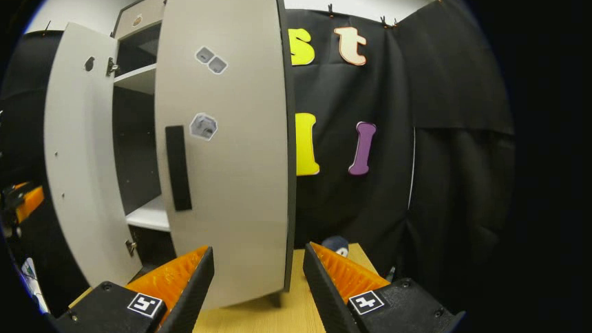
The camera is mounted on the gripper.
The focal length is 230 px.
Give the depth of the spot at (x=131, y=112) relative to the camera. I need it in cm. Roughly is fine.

Roughly 47 centimetres

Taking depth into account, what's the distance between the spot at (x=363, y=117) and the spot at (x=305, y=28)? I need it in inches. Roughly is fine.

Roughly 23 inches

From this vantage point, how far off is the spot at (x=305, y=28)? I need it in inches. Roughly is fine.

Roughly 35 inches

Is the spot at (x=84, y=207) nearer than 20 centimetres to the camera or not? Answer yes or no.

No

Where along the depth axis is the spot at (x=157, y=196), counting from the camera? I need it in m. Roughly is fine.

Roughly 0.62 metres

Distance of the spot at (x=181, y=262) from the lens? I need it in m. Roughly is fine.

Roughly 0.11 metres

